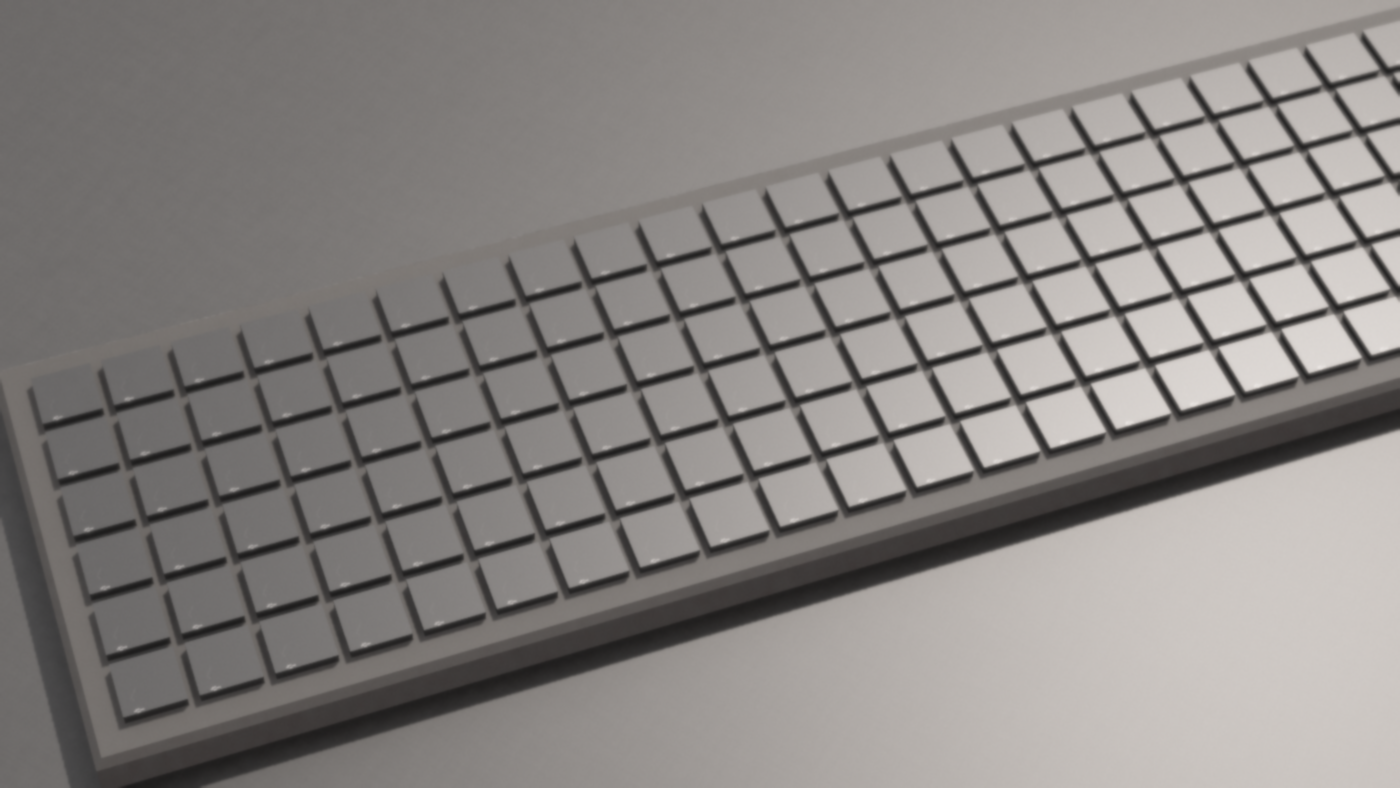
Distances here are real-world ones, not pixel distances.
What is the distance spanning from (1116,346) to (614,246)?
0.140 metres

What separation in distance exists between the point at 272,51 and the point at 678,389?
18.8 centimetres

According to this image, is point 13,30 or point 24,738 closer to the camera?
point 24,738

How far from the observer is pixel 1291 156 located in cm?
79.7

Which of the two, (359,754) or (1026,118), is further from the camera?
(1026,118)

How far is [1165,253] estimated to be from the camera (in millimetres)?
774

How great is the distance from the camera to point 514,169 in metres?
0.812

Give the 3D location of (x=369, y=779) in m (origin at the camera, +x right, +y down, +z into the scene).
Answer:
(-0.081, 0.095, 0.687)

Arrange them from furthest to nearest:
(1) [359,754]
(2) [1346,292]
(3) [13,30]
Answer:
1. (3) [13,30]
2. (2) [1346,292]
3. (1) [359,754]

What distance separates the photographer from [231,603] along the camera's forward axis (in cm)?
69.8

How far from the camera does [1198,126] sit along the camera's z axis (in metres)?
0.804

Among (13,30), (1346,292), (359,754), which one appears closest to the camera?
(359,754)

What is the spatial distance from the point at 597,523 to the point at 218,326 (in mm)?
123

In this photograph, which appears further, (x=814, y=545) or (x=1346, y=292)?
(x=1346, y=292)

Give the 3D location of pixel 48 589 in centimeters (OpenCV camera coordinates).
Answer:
(-16.5, 4.9, 70.5)

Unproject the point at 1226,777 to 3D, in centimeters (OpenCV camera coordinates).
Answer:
(13.0, 9.5, 69.1)

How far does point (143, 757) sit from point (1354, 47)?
40.8 centimetres

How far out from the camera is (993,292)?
764mm

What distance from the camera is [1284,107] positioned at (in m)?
0.809

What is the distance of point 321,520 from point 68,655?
7.1 centimetres

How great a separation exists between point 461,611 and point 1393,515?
0.816ft

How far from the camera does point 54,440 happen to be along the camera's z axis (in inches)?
28.67

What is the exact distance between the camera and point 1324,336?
0.756 meters
